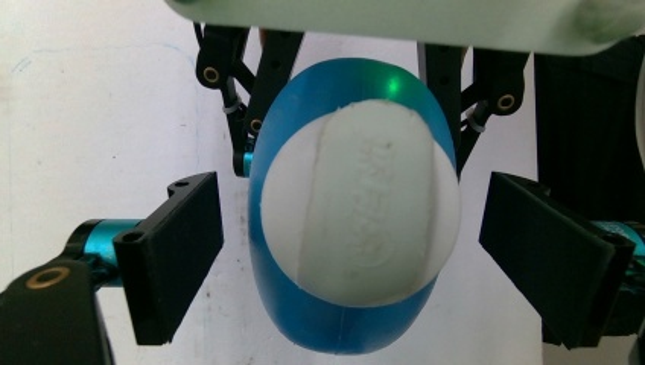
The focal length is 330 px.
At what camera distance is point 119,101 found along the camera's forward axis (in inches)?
11.83

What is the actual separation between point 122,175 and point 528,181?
0.317m

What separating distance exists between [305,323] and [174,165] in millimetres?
245

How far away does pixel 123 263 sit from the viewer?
0.067 meters

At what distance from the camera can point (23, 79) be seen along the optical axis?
0.305 m

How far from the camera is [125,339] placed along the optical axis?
297 mm

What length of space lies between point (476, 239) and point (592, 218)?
209mm

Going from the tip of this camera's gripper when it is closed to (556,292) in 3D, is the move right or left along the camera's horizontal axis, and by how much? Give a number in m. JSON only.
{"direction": "right", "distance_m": 0.044}

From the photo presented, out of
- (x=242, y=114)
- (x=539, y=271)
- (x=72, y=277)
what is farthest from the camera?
(x=242, y=114)

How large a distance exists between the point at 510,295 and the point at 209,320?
265 mm

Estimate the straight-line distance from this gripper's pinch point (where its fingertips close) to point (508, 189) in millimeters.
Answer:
48

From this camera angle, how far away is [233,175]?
0.295 m

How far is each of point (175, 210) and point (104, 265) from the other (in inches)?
0.75

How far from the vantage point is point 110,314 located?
0.978ft

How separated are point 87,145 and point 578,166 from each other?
51.9 centimetres

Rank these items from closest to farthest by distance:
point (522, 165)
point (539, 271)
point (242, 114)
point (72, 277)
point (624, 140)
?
point (72, 277), point (539, 271), point (242, 114), point (522, 165), point (624, 140)

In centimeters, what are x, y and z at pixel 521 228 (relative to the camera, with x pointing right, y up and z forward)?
(5.3, -1.2, 8.8)

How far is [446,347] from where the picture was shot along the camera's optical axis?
0.285 m

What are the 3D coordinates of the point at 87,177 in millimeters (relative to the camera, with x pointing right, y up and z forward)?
(-216, 5, 301)

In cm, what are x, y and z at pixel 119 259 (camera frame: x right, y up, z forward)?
(-4.1, -1.6, 6.7)

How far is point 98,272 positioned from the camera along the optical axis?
0.072 meters

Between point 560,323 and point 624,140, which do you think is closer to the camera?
point 560,323

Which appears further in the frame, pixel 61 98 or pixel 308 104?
pixel 61 98

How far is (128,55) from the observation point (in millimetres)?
301

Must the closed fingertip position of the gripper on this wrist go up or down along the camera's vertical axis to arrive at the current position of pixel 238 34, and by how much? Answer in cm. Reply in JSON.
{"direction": "up", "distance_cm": 7.0}

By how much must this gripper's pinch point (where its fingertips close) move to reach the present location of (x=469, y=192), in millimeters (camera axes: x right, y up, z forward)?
(118, -1, 172)
